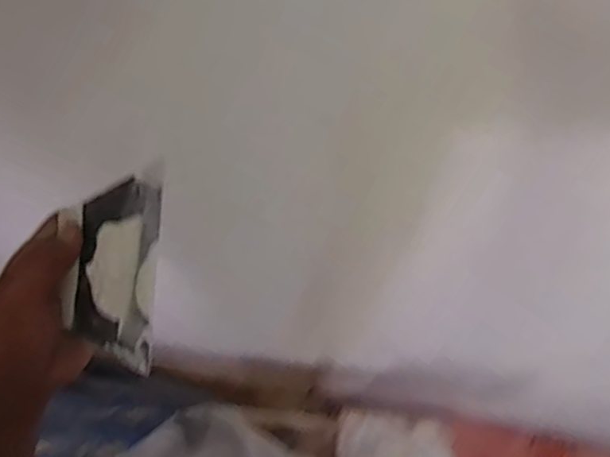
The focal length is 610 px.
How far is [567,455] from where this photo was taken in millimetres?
2075

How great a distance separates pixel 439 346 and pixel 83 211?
3.989ft

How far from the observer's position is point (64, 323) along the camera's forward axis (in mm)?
435

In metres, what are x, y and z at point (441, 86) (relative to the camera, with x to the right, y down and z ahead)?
(0.174, -0.182, 0.771)

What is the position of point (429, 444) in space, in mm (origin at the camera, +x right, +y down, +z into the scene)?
(305, 532, 1525)

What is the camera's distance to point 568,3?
67.6 centimetres

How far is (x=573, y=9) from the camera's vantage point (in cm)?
68.1

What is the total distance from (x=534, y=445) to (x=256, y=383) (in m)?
0.99

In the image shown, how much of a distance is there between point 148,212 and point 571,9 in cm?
53.9

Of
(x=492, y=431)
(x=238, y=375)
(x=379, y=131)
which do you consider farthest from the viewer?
(x=492, y=431)

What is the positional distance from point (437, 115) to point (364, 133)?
0.331 feet

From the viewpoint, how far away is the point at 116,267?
0.41 meters

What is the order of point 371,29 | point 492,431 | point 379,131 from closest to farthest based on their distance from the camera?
point 371,29
point 379,131
point 492,431

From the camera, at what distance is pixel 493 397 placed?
159.1cm

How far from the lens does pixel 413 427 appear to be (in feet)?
5.09

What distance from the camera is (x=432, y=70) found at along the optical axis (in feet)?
2.48

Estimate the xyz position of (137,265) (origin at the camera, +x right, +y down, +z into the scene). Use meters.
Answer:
(-0.114, 0.025, 0.416)

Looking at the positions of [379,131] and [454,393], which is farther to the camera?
[454,393]

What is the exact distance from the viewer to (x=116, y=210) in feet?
1.43

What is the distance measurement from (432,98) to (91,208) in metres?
0.49

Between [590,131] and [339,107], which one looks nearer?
[339,107]

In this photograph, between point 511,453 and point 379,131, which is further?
point 511,453

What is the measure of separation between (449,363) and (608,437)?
608mm
